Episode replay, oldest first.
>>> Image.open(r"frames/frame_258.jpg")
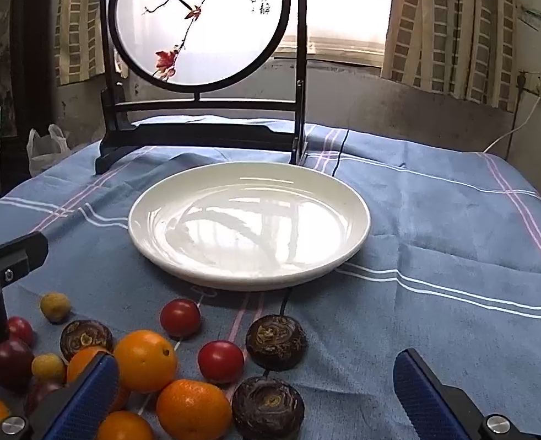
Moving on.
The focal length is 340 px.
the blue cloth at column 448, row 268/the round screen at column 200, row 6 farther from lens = round screen
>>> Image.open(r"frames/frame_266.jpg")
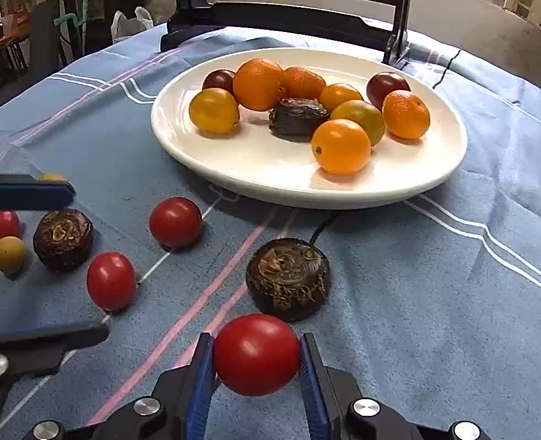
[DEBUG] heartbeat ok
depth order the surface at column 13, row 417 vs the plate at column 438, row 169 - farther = plate at column 438, row 169
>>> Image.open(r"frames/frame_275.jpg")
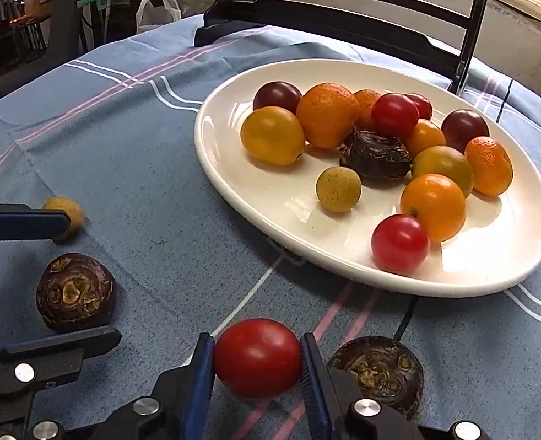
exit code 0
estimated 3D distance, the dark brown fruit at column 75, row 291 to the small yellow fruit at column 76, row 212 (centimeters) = 6.2
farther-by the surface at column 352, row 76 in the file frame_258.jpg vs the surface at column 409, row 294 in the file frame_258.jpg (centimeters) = 79.3
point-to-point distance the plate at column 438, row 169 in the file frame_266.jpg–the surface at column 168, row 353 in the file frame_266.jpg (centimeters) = 19.6
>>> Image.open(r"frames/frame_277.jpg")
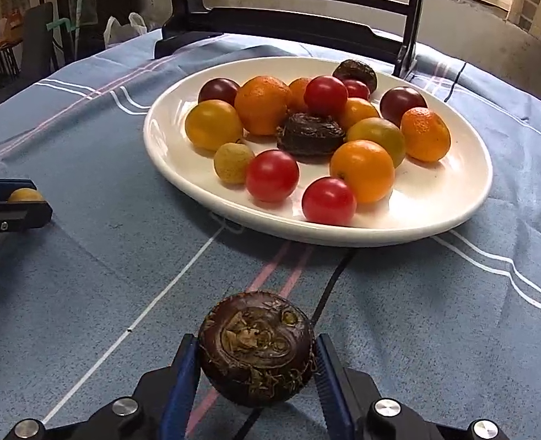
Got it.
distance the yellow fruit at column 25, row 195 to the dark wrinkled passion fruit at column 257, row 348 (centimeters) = 18.6
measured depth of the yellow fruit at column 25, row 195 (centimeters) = 18.2
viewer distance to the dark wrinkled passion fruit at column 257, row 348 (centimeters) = 10.3
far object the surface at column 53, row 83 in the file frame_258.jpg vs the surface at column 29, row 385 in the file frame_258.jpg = surface at column 53, row 83 in the file frame_258.jpg
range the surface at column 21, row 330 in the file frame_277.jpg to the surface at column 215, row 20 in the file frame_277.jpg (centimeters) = 48.3
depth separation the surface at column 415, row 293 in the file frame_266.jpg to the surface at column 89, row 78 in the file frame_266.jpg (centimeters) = 23.4
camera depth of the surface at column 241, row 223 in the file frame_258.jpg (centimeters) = 37.9
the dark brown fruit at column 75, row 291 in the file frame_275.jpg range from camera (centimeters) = 13.7
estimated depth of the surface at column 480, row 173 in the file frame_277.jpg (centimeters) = 20.0
